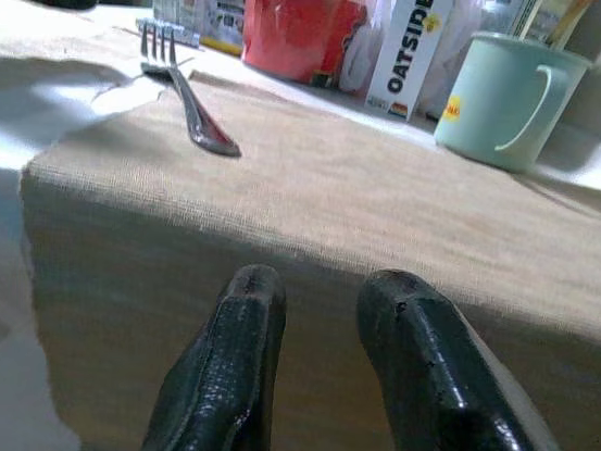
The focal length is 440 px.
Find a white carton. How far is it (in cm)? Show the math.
Location: (417, 26)
Edge pixels: (383, 44), (430, 59)
Span in pixels = sqrt((430 - 383)^2 + (59 - 44)^2) = 49 px
Physical span ≈ 4.6 cm
Depth = focal length * physical span / span in pixels = 440 * 4.6 / 49 = 41.3 cm
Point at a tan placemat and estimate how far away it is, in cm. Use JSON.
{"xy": [141, 220], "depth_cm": 13.0}
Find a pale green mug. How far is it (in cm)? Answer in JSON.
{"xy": [516, 84], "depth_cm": 30.3}
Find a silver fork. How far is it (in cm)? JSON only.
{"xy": [204, 130], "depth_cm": 20.2}
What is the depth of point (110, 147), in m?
0.159
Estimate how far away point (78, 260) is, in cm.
13.5
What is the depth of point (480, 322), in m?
0.136
